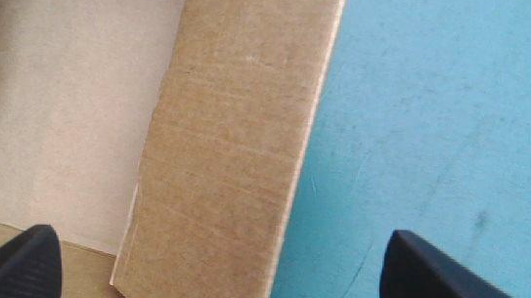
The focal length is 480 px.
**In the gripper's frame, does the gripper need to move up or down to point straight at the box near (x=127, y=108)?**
Down

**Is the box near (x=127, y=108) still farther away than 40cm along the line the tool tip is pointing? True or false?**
False

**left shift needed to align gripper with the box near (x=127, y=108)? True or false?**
True

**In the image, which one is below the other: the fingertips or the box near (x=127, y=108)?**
The fingertips

